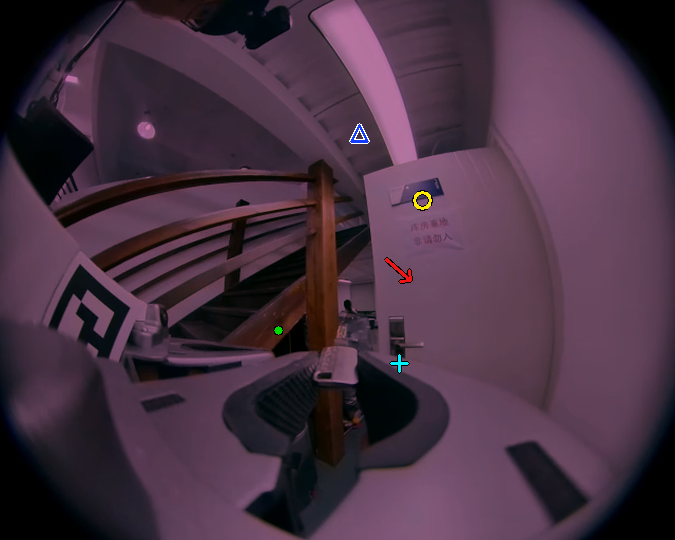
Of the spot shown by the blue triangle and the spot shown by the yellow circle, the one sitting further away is the spot shown by the blue triangle.
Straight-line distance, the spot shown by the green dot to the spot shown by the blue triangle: 157.0 cm.
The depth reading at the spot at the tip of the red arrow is 70.9 cm.
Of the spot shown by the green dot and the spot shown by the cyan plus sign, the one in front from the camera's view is the spot shown by the cyan plus sign.
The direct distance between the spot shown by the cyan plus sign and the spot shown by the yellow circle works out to 85.8 cm.
